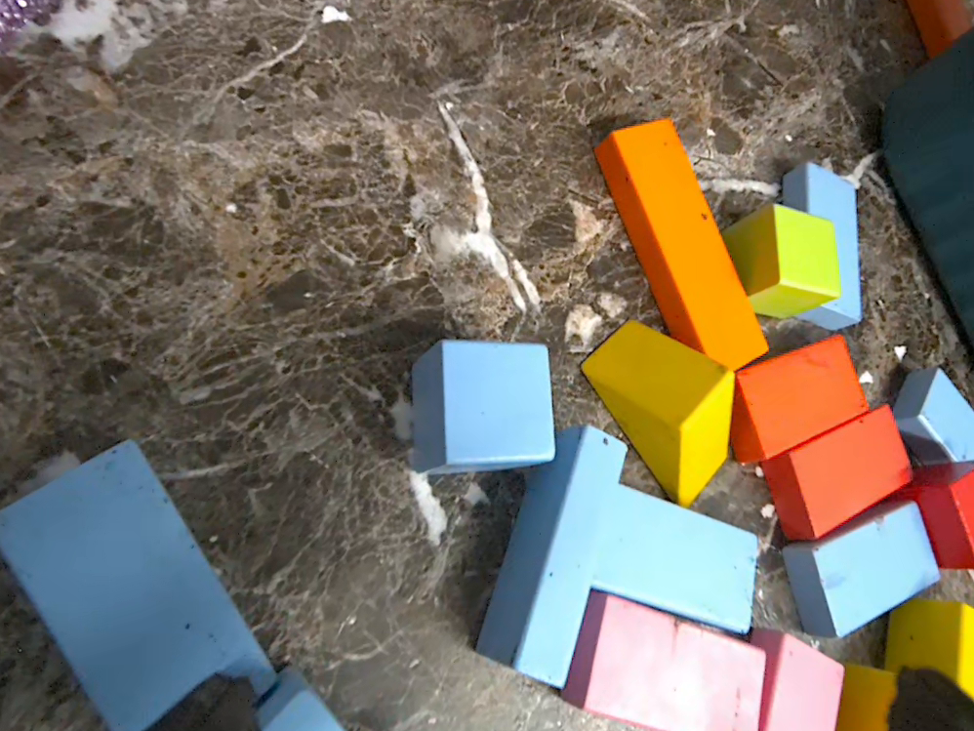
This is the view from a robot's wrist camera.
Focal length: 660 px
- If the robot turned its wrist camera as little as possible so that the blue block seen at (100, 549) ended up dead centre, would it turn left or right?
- Left
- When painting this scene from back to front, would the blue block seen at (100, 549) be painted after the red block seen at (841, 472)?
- Yes
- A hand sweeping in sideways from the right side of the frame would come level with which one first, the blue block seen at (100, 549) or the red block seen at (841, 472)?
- The red block
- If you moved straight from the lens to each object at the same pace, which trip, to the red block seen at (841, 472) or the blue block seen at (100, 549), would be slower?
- The red block
